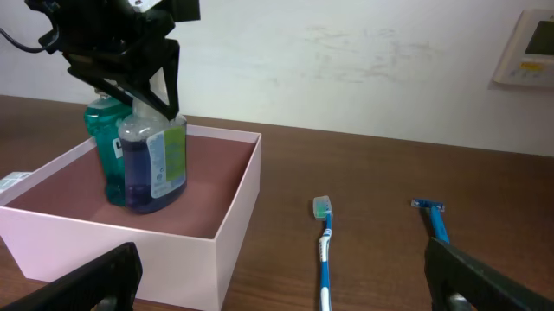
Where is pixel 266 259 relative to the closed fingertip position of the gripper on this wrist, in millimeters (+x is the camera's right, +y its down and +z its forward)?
(-9, 80, 210)

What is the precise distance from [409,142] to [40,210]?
2.035ft

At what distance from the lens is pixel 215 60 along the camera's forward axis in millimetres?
584

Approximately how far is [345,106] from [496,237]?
34.4 cm

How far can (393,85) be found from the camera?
563 millimetres

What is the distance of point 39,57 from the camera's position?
632mm

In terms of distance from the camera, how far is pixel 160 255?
21.4 centimetres

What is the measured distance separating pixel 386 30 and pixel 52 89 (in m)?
0.759

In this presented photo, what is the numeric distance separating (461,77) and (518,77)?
95mm

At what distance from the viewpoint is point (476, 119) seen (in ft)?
1.886

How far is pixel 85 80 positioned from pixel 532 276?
1.679 feet

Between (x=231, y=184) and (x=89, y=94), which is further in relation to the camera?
(x=89, y=94)

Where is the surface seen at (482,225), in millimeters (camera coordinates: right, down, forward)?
(284, 97, 379)

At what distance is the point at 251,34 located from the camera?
0.552 m

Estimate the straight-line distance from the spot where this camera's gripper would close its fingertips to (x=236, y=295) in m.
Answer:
0.201

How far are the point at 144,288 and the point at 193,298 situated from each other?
44 millimetres

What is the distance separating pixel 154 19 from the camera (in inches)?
9.23

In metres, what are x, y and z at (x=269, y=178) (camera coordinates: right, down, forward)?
(-0.008, 0.038, 0.444)

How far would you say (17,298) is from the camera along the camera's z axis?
0.249m

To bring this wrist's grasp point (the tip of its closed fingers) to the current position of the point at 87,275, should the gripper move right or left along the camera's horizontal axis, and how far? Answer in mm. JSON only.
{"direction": "left", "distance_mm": 49}

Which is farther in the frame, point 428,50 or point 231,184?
point 428,50

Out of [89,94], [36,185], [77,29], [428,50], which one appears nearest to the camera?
[77,29]

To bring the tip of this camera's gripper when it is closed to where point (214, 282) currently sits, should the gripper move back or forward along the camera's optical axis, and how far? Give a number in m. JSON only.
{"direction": "forward", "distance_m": 0.129}

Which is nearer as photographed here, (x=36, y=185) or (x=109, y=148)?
(x=36, y=185)

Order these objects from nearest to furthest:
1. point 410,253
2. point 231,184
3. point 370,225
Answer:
point 410,253, point 370,225, point 231,184

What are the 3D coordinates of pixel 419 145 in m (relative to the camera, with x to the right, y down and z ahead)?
(0.307, -0.019, 0.593)

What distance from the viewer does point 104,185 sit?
35.9 centimetres
